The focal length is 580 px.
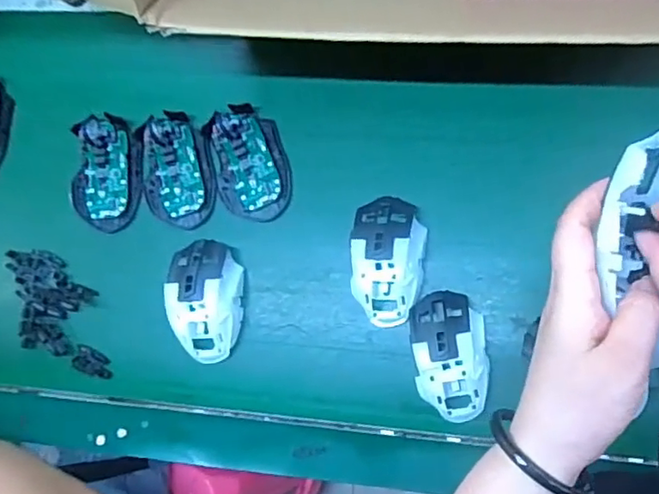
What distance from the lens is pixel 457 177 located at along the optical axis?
0.546 metres

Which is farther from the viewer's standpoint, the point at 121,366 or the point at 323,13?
the point at 121,366

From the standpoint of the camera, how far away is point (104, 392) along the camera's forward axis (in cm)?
62.5

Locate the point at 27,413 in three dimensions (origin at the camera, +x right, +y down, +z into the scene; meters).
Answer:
(-0.299, 0.171, 0.633)

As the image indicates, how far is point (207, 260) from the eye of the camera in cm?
58.7

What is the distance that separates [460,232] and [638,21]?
0.736ft

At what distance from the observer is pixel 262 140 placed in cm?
60.9

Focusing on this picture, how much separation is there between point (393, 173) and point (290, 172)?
0.103 metres

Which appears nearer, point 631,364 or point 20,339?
point 631,364

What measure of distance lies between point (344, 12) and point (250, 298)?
0.274 m

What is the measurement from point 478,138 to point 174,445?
0.421 m

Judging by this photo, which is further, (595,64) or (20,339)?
(20,339)

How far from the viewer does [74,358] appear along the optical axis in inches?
24.70

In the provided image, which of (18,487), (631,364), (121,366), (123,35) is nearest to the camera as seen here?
(631,364)

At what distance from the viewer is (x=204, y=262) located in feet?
1.916

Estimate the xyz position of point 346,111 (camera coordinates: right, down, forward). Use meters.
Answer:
(0.020, -0.131, 0.595)

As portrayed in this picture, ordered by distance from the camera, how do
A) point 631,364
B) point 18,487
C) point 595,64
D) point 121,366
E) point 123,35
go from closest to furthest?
point 631,364, point 595,64, point 18,487, point 121,366, point 123,35

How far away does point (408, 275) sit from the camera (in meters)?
0.519

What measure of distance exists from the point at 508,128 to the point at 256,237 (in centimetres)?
26.4

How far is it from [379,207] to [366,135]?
8.2 cm

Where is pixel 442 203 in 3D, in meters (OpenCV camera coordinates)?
(0.107, -0.041, 0.546)

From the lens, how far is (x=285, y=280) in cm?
58.4

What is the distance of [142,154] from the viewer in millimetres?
648
